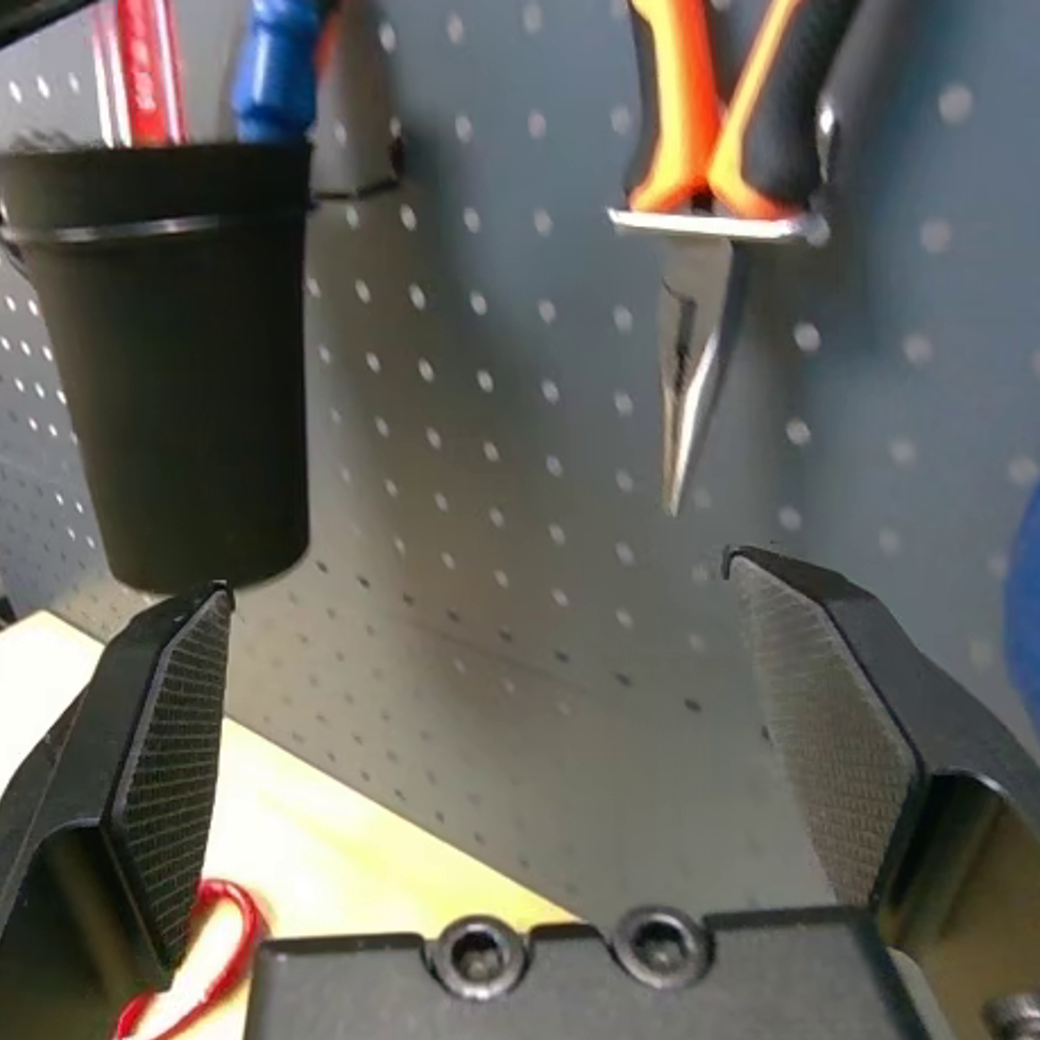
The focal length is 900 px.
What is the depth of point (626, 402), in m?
0.26
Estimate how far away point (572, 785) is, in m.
0.35
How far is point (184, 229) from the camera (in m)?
0.21
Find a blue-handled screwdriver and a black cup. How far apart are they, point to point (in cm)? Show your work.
Blue-handled screwdriver: pixel (282, 53), depth ≈ 23.4 cm
Black cup: pixel (184, 341), depth ≈ 23.0 cm
Difference across the image ≈ 8.1 cm
Depth difference = 23.4 − 23.0 = 0.4 cm
Total distance = √(difference across the image² + depth difference²) = √(8.1² + 0.4²) = 8.1 cm
